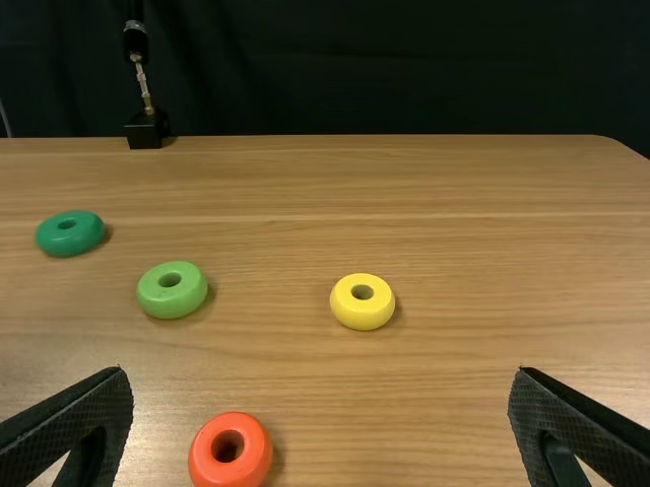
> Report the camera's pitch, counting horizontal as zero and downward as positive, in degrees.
37°
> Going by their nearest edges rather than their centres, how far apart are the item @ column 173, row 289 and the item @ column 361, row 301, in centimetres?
9.5 cm
